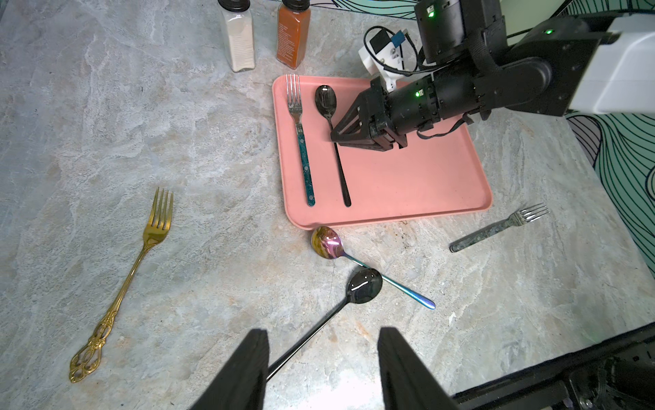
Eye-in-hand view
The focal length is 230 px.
Could the gripper sweep through the whole left half of the photo and hit the fork at (85, 362)?
[1] yes
[2] no
1
If the fork at (85, 362) slid into the iridescent spoon at (326, 241), which way would the iridescent spoon at (326, 241) get knocked from the camera's view, left or right?
[1] right
[2] left
1
From the camera's view, if a tape measure were pulled out from the gripper to reach the black spoon at (365, 285), which way would it extend, right or left?
[1] right
[2] left
1
